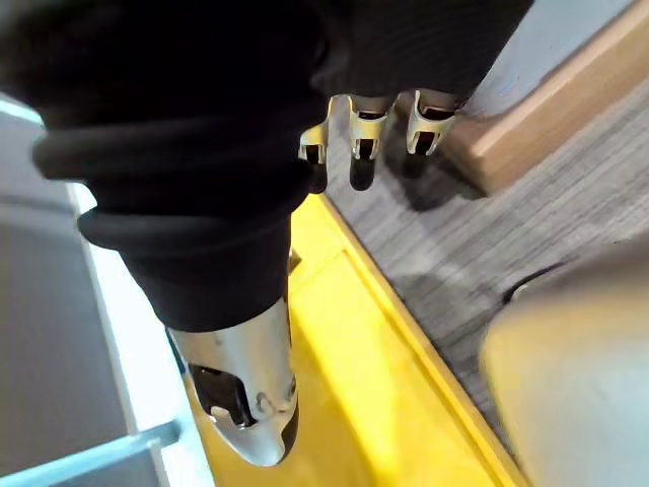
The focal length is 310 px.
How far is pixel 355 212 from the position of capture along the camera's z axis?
700 mm

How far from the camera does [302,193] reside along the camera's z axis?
0.209 feet

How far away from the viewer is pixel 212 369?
7.5cm

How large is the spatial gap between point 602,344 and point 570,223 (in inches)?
19.83

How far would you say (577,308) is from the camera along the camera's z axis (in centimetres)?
13.0

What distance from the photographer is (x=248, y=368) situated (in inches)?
3.04

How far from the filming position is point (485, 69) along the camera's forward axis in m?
0.07

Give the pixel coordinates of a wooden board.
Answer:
(549, 111)

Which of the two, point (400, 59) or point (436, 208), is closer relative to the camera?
point (400, 59)

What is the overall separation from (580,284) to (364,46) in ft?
0.46

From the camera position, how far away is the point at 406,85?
0.07 meters

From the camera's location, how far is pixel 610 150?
49.8 cm

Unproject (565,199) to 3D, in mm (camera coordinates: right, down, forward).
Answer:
(412, -89, 519)

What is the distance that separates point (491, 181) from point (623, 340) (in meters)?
0.46

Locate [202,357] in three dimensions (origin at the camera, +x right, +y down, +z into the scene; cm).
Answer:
(-2.7, 2.5, 7.3)

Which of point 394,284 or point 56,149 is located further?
point 394,284

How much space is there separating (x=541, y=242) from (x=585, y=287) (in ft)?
1.53

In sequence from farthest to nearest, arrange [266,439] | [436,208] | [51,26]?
[436,208], [266,439], [51,26]
